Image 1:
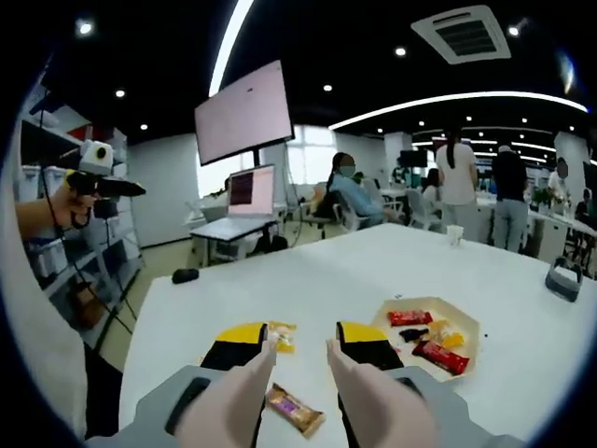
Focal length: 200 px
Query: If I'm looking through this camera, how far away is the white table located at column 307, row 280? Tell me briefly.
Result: 20.5in.
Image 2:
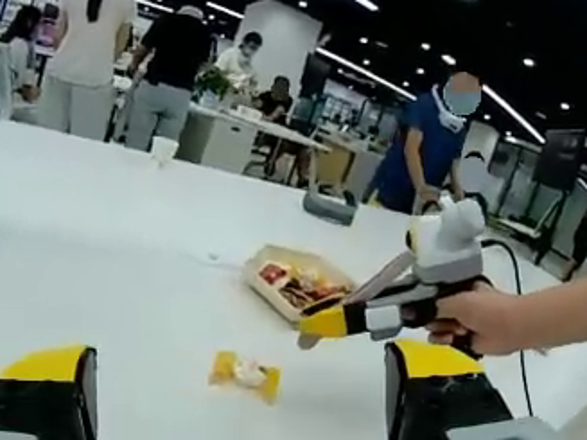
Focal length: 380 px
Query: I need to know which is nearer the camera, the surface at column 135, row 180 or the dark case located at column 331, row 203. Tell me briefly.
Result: The surface at column 135, row 180 is closest.
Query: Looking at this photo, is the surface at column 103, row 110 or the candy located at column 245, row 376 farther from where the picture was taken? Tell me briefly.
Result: The surface at column 103, row 110 is the more distant one.
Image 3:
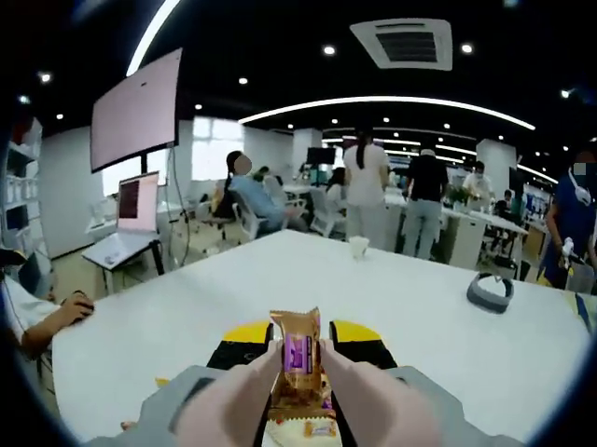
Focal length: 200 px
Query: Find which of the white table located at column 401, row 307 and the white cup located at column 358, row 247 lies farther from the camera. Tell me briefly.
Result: The white cup is the farther one.
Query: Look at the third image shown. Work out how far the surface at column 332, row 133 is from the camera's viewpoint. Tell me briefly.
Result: I'd estimate 221.0in.
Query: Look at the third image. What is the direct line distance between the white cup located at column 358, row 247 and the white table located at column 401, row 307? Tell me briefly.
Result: Around 12.0in.
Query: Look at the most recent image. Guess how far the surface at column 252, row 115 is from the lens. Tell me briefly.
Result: Depth: 178.0in.
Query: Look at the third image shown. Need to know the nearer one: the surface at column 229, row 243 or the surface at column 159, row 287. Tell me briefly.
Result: The surface at column 159, row 287 is nearer.
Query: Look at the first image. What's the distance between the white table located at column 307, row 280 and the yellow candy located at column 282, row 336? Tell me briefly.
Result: Looks like 9.1in.
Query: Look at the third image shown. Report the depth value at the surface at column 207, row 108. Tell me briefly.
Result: Around 156.9in.
